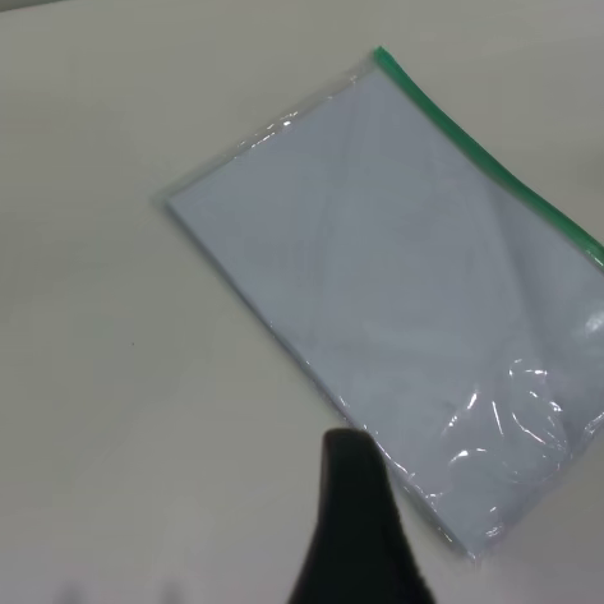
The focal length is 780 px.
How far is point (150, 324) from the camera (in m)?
0.513
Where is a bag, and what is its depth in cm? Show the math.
Position in the image: (407, 273)
Opposite edges: (288, 114), (578, 454)
Apparent size = √((578 - 288)² + (454 - 114)²) = 447 px
Real size ≈ 31.4 cm
Distance from the camera = focal length × real size / apparent size = 780 × 31.4 / 447 = 54.8 cm
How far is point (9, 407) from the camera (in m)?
0.478
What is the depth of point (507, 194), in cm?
59.8
